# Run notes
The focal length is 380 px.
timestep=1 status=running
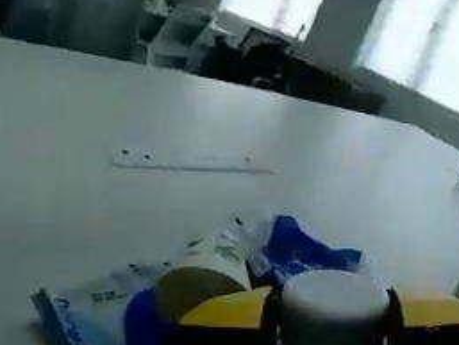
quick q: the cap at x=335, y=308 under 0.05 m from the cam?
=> no
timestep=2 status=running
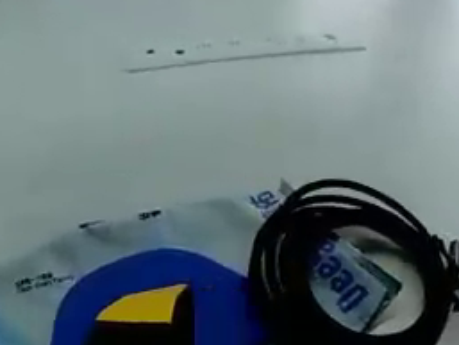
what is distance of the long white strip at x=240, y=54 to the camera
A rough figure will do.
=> 0.4 m
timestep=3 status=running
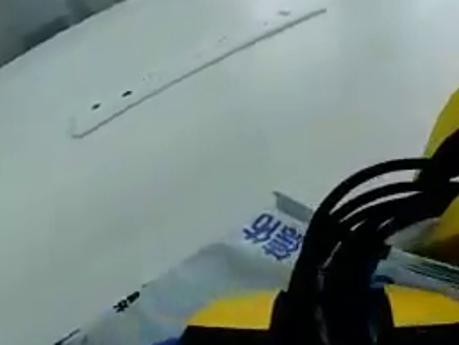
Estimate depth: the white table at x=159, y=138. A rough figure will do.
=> 0.3 m
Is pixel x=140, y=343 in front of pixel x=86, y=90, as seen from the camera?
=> yes
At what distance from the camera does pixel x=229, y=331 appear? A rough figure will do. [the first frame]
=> 0.1 m
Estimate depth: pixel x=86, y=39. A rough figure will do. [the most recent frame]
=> 0.6 m
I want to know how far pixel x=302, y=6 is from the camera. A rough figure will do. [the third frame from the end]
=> 3.4 m
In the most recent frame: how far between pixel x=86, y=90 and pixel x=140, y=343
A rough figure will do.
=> 0.3 m
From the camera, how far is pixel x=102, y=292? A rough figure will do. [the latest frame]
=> 0.2 m
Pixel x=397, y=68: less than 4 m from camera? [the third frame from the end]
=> yes
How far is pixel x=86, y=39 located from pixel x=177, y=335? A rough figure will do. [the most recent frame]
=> 0.6 m
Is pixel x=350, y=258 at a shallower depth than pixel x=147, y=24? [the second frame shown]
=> yes
